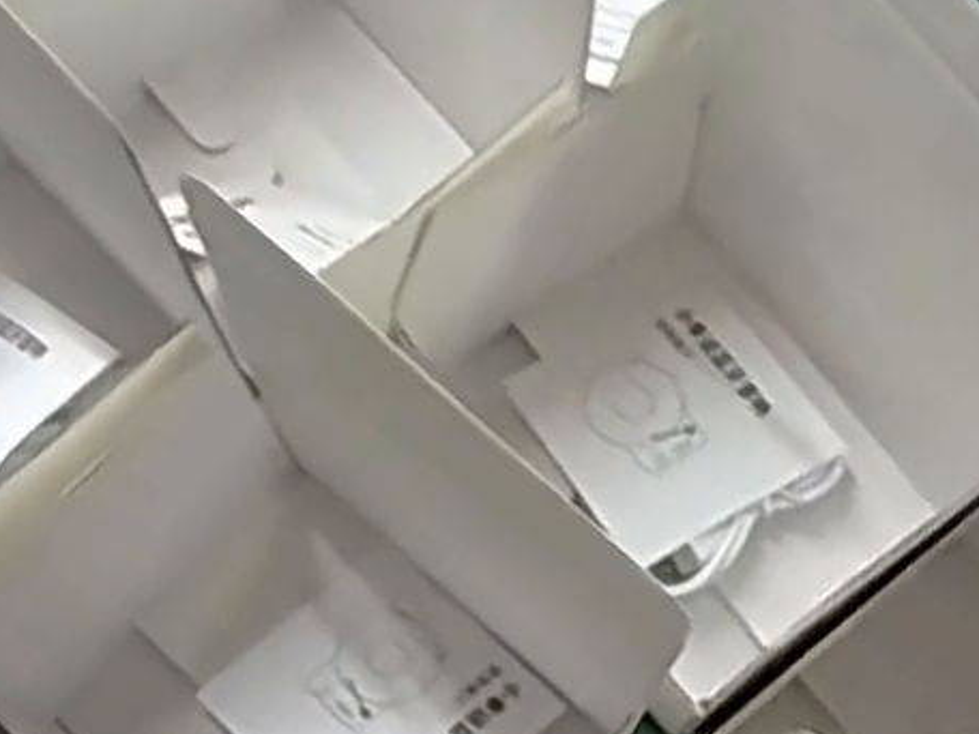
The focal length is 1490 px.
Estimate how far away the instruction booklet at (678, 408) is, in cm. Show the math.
Edges: (602, 302), (758, 521)
Actual size ≈ 8.6 cm
Size in the image = √((758 − 602)² + (521 − 302)²) = 269 px
Distance = focal length × actual size / size in the image = 1490 × 8.6 / 269 = 47.6 cm
